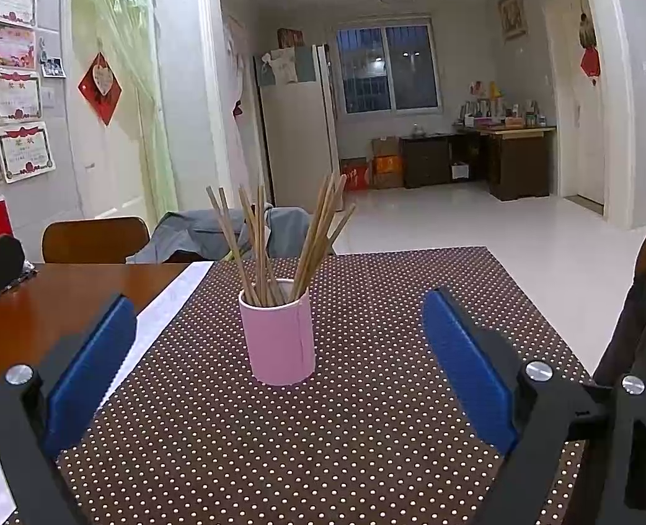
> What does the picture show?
A gripper's view of a table in a home, with a pink cup holding wooden sticks on a dark dotted cloth and a white-floored room with a fridge, desk and window behind.
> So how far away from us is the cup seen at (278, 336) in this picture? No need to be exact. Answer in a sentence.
Measured from the camera, the cup seen at (278, 336) is 0.4 m away.
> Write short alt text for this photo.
A pink cup of wooden sticks stands on a polka-dot tablecloth between two blue gripper fingers.
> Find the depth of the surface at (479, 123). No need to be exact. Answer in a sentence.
Seen from the camera, the surface at (479, 123) lies at a depth of 4.4 m.
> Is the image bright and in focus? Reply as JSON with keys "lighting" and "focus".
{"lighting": "bright indoor light", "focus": "mostly clear, slightly soft"}
